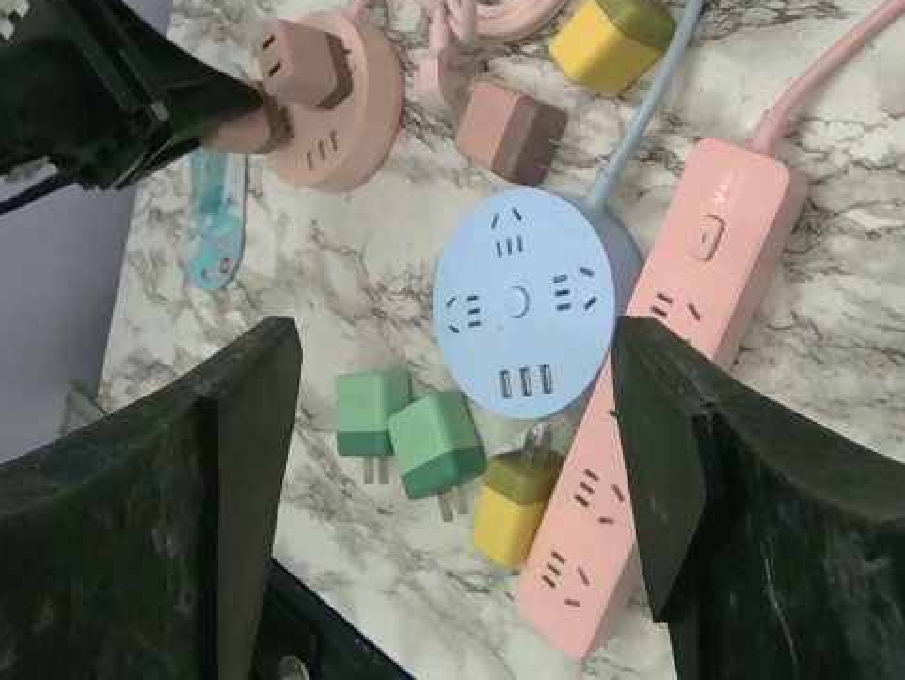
Q: In image pixels, stepping by dx = x of the round blue socket at (540, 260) minus x of the pink power strip at (740, 191) moves you which way, right or left?
[1] left [2] right
A: [1] left
Q: Which way, rightward or leftward in the camera's view, must the round blue socket at (540, 260) be slid to knock into the pink power strip at (740, 191)?
[1] rightward [2] leftward
A: [1] rightward
